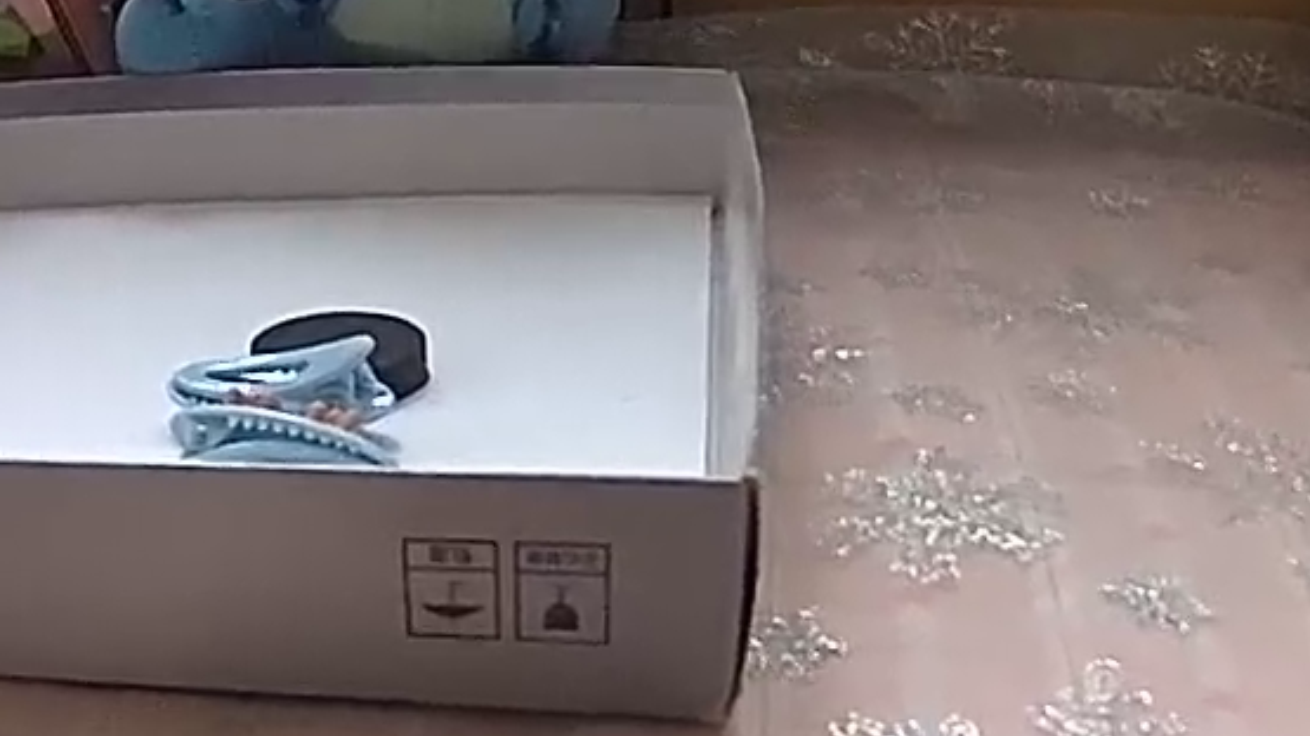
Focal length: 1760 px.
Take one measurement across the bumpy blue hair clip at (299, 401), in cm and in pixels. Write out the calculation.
Physical span ~ 4.0 cm
Edges: (171, 401), (395, 401)
Apparent span = 395 - 171 = 224 px
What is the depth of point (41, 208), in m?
0.44
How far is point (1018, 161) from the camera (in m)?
0.45
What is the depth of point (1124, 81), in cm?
47.4
